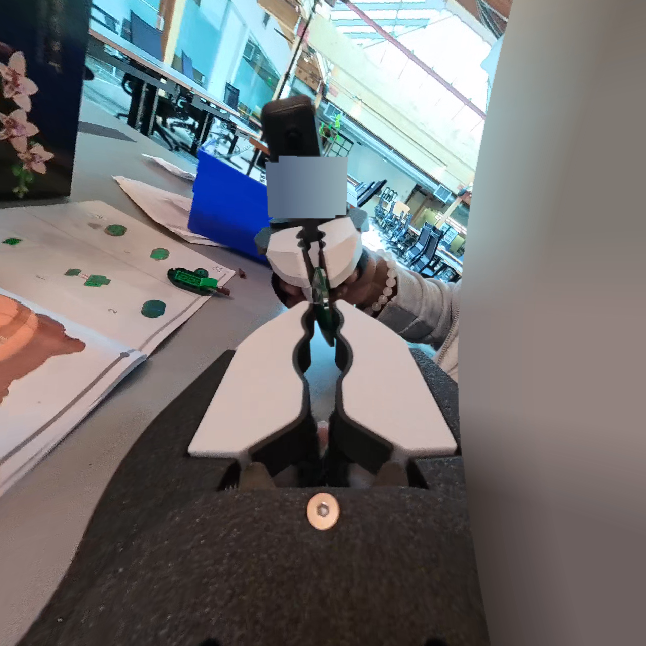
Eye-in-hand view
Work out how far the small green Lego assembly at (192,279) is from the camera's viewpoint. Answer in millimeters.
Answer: 293 mm
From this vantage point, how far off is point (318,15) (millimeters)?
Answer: 4592 mm
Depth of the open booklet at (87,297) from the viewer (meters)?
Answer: 0.206 m
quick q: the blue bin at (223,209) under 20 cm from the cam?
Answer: No
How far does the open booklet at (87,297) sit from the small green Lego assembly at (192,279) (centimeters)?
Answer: 9.8 cm
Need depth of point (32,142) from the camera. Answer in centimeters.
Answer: 23.4 cm
